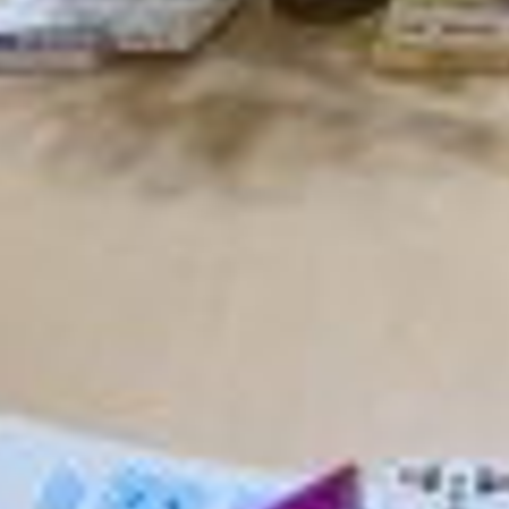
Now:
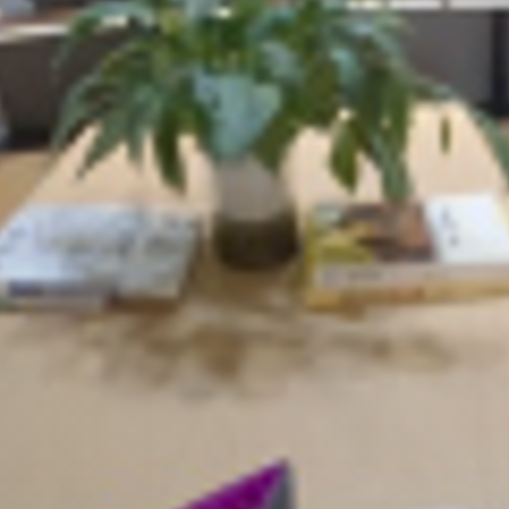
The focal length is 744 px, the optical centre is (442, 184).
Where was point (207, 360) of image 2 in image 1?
[201, 138]
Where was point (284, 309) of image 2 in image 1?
[342, 72]
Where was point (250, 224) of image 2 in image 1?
out of view
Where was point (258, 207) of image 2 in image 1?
out of view
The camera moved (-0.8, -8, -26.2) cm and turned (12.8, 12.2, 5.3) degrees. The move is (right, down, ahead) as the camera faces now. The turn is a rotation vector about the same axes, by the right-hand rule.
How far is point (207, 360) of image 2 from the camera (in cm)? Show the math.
In image 1: (201, 138)
Lens distortion: too large to triangulate
Depth: about 62.6 cm
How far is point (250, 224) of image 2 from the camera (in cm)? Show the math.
In image 1: out of view, so can't triangulate
Depth: about 76.2 cm
